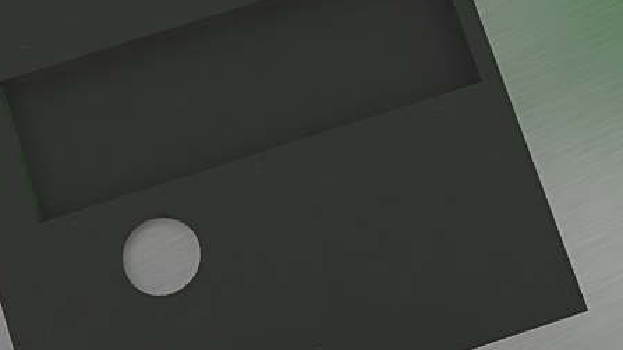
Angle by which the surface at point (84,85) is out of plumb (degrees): 90 deg
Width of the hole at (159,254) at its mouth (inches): 1.0 inches
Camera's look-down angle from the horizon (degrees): 81 deg
